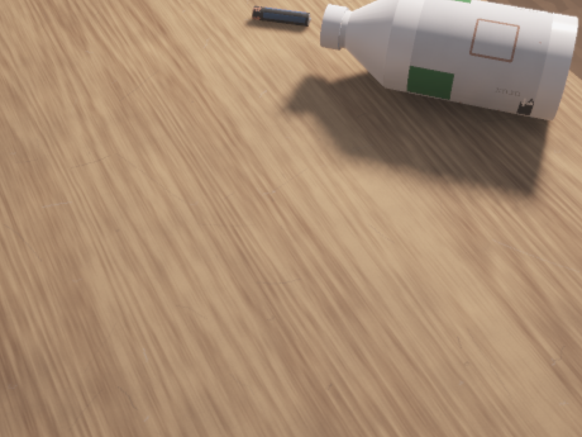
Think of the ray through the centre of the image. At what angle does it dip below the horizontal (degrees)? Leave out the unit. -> 50
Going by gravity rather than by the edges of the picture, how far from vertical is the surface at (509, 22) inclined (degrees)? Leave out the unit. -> 81
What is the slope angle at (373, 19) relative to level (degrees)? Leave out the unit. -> 43
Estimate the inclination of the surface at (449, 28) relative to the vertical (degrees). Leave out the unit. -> 60
